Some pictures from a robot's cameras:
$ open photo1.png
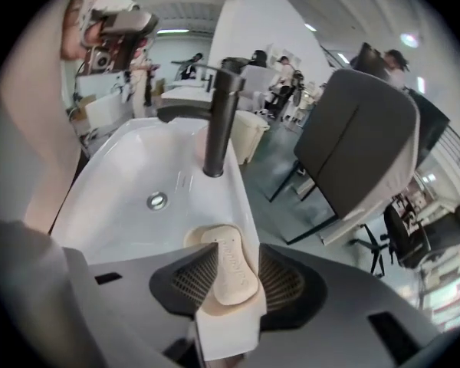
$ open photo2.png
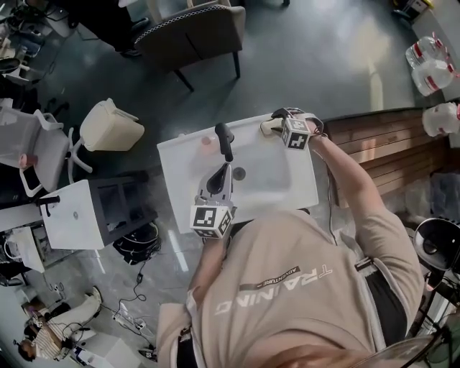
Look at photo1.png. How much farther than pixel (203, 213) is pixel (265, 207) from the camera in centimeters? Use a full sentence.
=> From the camera, pixel (265, 207) is more distant than pixel (203, 213) by 60.8 cm.
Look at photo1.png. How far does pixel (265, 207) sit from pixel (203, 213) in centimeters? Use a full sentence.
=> The distance of pixel (203, 213) from pixel (265, 207) is about 68.9 cm.
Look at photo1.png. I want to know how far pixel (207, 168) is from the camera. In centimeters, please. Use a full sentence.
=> Pixel (207, 168) lies at roughly 23.4 cm from the camera.
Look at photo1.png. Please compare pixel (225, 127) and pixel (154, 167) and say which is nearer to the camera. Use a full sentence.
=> Between pixel (225, 127) and pixel (154, 167), the one more in the foreground is pixel (225, 127).
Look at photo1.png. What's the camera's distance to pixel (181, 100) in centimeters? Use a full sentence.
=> From the look of it, pixel (181, 100) is 69.6 cm from the camera.
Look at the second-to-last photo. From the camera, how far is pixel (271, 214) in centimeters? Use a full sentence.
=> The range from the camera to pixel (271, 214) is 76.7 cm.
